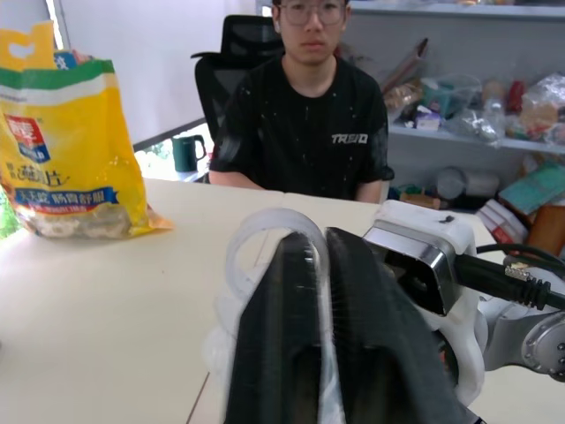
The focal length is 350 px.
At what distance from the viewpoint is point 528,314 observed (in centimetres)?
20.7

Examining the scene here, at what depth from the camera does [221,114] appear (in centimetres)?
114.2

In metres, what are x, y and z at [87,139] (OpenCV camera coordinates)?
(-0.243, -0.094, 0.429)

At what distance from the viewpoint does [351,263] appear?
0.077 metres

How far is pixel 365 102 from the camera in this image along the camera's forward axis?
87.6cm

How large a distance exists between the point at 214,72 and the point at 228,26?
151 mm

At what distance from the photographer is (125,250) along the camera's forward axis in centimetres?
49.0

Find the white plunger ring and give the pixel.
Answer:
[266,243]

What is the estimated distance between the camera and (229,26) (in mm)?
1081

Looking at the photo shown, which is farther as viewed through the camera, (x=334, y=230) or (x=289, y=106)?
(x=289, y=106)

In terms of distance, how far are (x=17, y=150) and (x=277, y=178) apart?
60.2 cm

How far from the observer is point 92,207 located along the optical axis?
45.9 cm

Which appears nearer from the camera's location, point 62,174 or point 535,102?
point 62,174

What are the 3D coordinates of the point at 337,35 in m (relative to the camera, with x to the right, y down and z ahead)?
(0.126, -0.406, 0.778)

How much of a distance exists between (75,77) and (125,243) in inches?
9.00

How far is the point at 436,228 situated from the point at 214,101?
42.81 inches

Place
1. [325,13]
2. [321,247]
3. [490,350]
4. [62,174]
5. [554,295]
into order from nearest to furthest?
[321,247]
[554,295]
[490,350]
[62,174]
[325,13]

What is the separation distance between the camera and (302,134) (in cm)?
88.0
